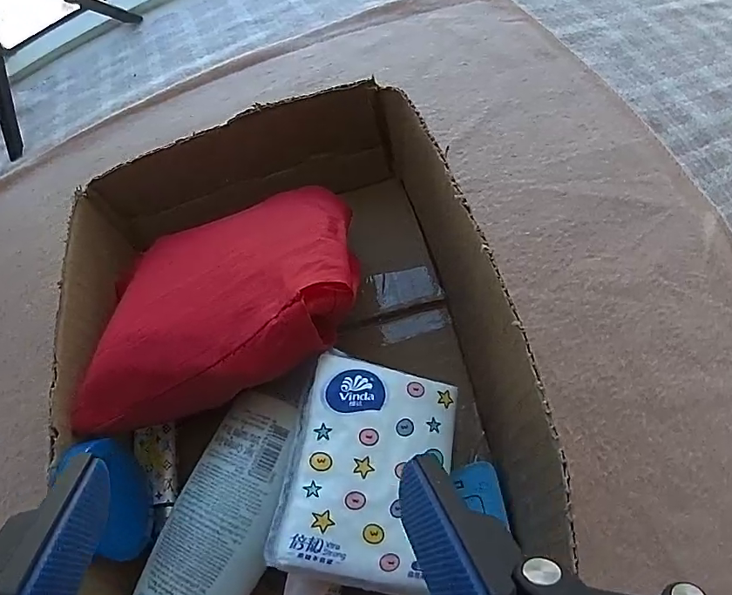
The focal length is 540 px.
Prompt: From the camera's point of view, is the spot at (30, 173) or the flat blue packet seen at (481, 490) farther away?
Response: the spot at (30, 173)

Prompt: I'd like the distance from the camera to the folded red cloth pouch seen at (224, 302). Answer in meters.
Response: about 0.182 meters

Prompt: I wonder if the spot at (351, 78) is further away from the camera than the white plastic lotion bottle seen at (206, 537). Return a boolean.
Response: true

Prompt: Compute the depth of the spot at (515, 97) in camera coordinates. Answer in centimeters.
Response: about 30.5 centimeters

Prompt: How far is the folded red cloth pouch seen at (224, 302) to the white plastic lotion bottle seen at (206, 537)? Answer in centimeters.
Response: about 8.5 centimeters

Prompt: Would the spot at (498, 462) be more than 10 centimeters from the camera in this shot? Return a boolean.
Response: true

